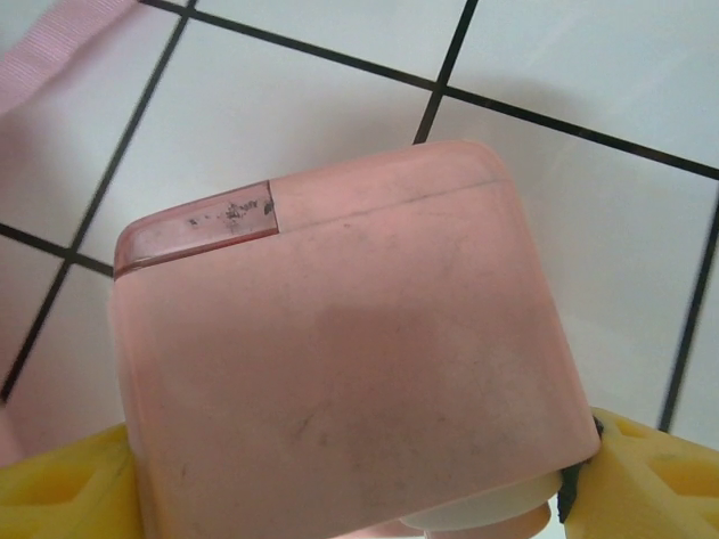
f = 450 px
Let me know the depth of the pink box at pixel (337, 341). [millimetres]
74
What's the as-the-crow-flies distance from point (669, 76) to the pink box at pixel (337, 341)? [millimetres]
157
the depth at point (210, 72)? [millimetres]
165
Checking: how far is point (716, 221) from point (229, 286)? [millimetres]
155
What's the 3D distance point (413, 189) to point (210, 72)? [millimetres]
120
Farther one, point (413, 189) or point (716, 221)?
point (716, 221)
